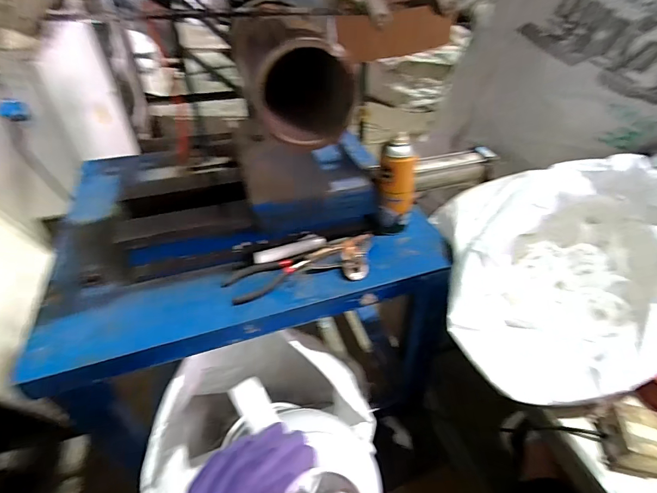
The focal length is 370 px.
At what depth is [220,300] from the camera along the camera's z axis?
22.88 inches

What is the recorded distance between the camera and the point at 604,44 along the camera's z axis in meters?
0.628

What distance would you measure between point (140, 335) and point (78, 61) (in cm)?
125.9

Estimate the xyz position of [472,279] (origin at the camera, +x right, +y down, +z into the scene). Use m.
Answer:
(0.217, 0.050, 0.538)

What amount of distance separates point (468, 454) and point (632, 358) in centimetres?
54.0

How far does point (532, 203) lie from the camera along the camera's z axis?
571 millimetres

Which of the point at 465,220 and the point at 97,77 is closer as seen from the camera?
the point at 465,220

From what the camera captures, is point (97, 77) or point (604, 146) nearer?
point (604, 146)

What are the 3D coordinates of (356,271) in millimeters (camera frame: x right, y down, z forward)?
(47, 41, 594)

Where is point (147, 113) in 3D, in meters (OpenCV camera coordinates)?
(-1.052, -0.783, 2.307)

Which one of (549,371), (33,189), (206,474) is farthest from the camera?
(33,189)

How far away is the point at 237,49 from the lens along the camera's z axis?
600 mm

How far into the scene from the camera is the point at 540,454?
80.5cm

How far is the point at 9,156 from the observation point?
1.112 metres

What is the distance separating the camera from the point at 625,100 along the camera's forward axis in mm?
687

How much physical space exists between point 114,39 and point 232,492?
2.306 metres

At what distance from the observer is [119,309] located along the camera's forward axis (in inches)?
23.01

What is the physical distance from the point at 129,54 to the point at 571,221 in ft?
7.716

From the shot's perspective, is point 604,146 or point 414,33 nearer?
point 414,33

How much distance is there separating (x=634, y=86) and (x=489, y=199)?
38.7 cm

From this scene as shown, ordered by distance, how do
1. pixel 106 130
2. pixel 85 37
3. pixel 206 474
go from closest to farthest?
1. pixel 206 474
2. pixel 85 37
3. pixel 106 130

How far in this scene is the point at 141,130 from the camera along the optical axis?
212.1cm

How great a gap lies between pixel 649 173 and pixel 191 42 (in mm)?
1813
